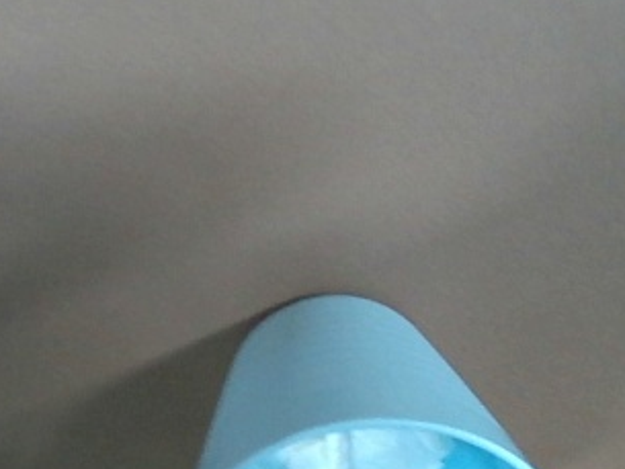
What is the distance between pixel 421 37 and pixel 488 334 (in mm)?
84

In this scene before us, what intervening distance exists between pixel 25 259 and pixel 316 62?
0.094 meters

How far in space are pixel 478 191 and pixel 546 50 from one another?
0.038m

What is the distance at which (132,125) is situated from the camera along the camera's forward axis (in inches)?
7.95

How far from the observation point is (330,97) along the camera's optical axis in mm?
203

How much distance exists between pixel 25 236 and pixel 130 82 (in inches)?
2.00

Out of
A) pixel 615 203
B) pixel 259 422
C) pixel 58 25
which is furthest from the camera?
pixel 615 203

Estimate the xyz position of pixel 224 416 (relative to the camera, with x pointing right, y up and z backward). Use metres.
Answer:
(-0.020, -0.041, -0.175)

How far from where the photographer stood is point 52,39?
0.194 metres

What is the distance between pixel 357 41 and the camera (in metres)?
0.200

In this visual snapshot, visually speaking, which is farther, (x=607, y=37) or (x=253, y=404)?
(x=607, y=37)

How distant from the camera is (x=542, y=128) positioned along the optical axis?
0.210 m

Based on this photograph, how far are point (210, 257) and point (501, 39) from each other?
3.63 inches

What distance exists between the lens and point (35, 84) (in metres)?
0.197

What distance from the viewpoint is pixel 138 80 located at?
0.199 m

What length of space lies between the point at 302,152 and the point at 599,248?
0.278 ft

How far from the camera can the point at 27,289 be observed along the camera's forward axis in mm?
213

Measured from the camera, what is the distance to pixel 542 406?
23.5 cm

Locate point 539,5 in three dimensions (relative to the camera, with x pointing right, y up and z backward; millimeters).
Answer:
(55, 56, -200)

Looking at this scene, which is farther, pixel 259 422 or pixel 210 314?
pixel 210 314

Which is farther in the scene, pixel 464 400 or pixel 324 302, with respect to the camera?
pixel 324 302

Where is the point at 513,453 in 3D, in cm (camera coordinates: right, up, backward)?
(3.5, -3.8, -14.1)

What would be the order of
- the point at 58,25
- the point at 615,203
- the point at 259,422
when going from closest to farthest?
the point at 259,422 < the point at 58,25 < the point at 615,203
